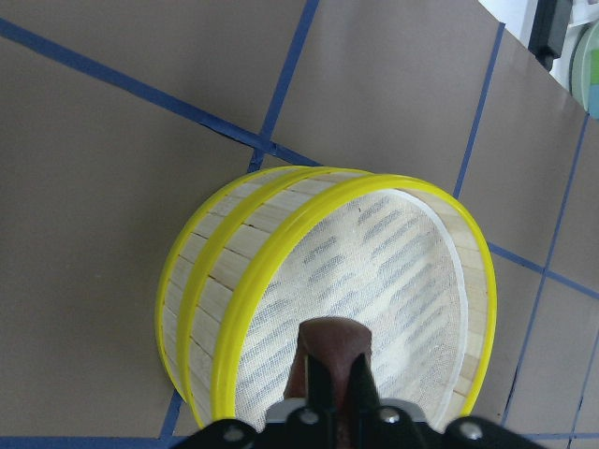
> Is distance camera to pixel [259, 237] smaller than 10 centimetres? Answer yes or no.
No
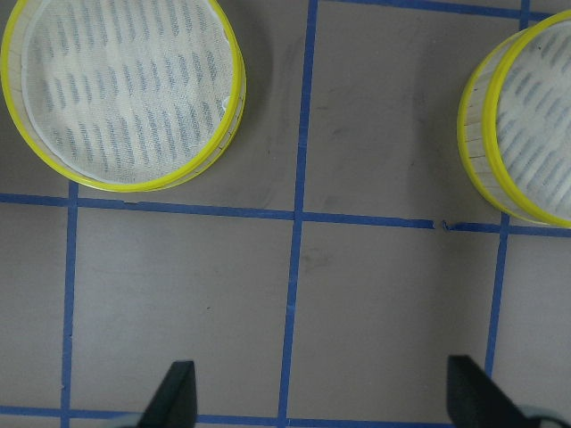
> Is distance camera to pixel [462, 334] smaller than 70 centimetres? Answer yes or no.
Yes
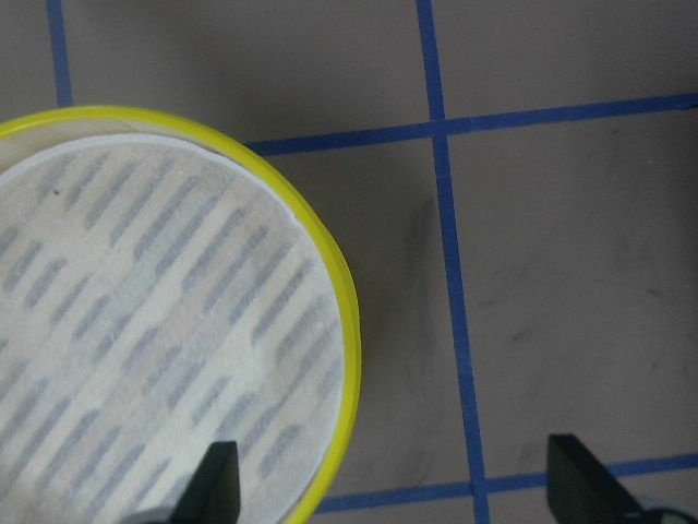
> Is distance camera to pixel [497, 296] smaller than 80 centimetres? Answer yes or no.
Yes
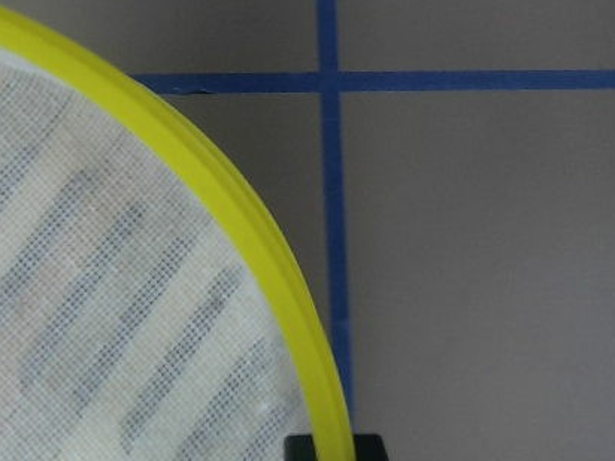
> Is distance camera to pixel [400, 285] smaller than 50 centimetres? Answer yes or no.
Yes
